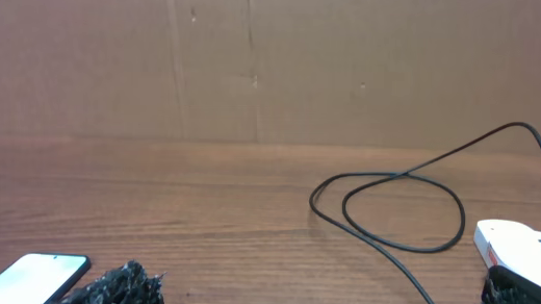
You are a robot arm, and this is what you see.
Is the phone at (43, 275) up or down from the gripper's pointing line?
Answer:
down
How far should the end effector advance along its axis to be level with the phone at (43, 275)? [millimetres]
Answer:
177
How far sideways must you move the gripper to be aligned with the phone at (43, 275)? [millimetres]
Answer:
left by 273
